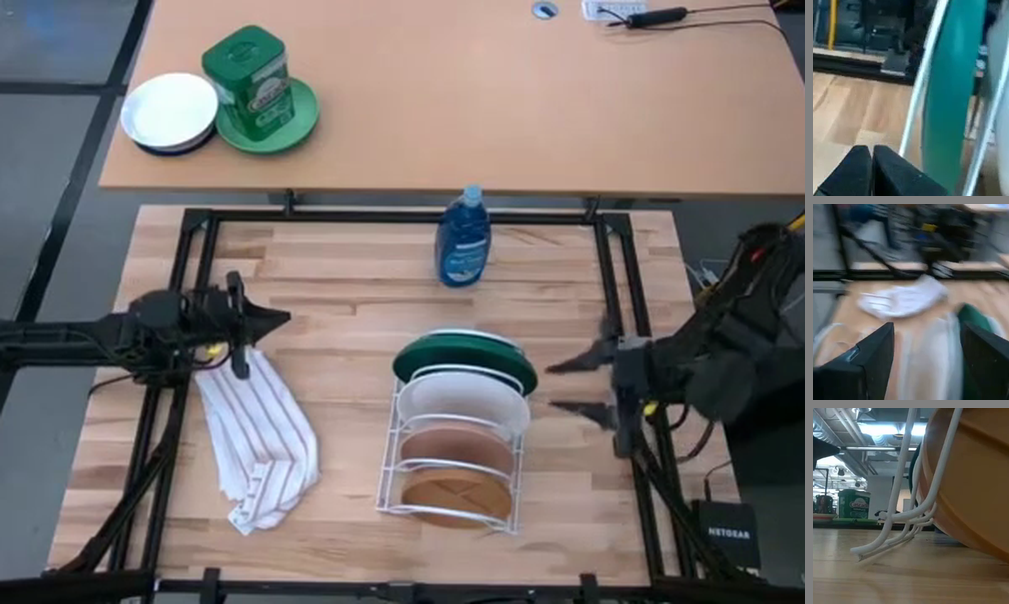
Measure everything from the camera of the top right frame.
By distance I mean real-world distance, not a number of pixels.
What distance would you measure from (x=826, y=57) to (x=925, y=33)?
0.767 feet

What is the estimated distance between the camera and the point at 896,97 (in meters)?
0.678

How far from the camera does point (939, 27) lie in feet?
1.077

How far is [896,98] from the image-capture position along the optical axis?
2.205 feet

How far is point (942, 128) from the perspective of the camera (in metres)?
0.321

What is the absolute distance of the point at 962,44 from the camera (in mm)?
306

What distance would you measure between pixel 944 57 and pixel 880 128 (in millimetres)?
266

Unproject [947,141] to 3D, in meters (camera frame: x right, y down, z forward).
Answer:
(0.030, 0.038, 0.323)

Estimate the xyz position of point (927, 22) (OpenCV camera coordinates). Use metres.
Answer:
(0.028, -0.138, 0.681)

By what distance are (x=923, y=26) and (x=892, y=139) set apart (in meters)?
0.260

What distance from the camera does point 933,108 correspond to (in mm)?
322

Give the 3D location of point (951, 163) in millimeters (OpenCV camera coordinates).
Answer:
(33, 58, 330)

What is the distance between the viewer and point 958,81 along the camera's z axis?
30.6 cm

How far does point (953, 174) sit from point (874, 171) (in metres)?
0.253

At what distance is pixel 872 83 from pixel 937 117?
0.421m

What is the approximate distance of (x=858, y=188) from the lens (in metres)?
0.074

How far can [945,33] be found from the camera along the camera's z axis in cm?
31.8
